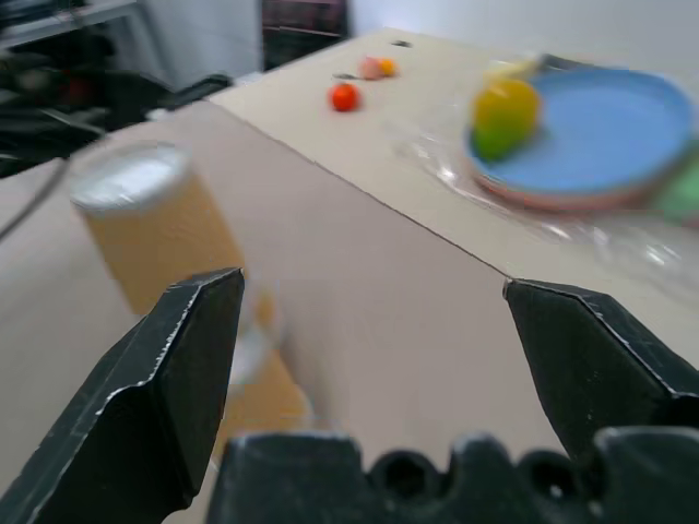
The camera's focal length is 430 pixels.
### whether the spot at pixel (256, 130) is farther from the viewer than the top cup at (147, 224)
yes

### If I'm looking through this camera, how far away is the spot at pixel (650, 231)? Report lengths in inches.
13 in

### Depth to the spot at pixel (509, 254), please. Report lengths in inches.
14 in

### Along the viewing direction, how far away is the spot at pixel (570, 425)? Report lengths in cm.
8 cm

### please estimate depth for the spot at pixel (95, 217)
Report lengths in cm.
18 cm

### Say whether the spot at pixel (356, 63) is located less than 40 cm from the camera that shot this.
no

